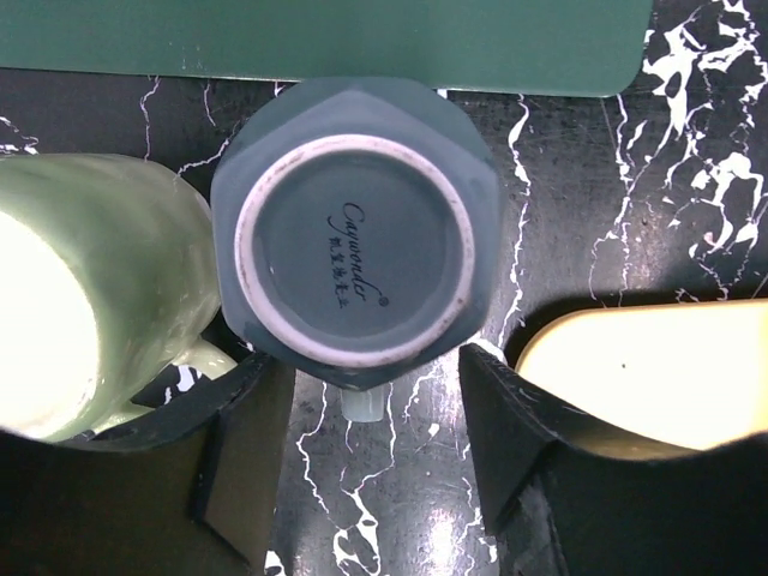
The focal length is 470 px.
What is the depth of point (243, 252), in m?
0.092
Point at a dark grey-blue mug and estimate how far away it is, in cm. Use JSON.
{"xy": [357, 234], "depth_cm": 9.2}
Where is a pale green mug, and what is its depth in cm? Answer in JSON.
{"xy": [84, 300], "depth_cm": 11.7}
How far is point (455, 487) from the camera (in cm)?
24.0
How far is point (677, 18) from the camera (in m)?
0.180
